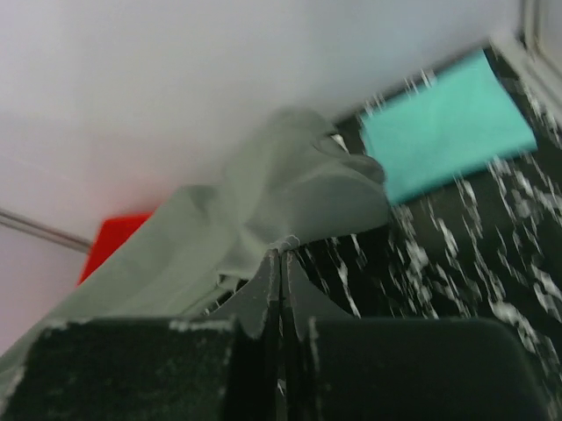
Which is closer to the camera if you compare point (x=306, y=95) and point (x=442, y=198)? point (x=442, y=198)
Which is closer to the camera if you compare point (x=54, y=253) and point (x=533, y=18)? point (x=533, y=18)
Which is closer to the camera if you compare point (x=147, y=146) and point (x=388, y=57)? point (x=388, y=57)
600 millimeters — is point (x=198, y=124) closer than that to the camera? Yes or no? no
